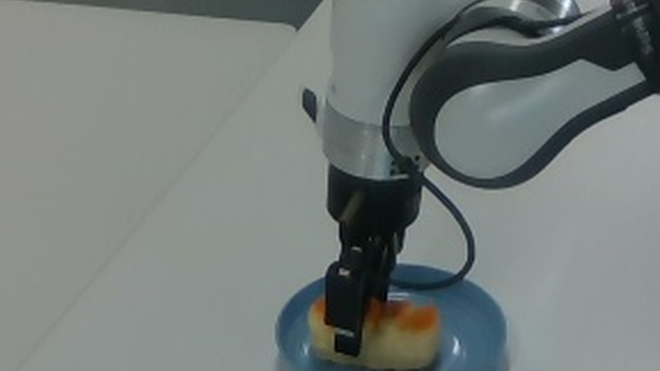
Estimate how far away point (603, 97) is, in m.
0.869
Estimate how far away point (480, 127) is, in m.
0.884
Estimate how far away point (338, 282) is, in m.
1.072
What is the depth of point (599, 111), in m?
0.875
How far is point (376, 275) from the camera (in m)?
1.106
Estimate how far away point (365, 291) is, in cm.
111.1
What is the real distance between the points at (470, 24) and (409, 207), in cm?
18.0
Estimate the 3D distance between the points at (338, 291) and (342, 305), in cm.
1.4
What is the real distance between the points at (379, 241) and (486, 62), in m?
0.253
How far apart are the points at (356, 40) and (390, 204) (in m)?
0.140
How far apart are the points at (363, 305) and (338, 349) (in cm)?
4.9
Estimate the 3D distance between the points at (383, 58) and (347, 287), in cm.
18.6
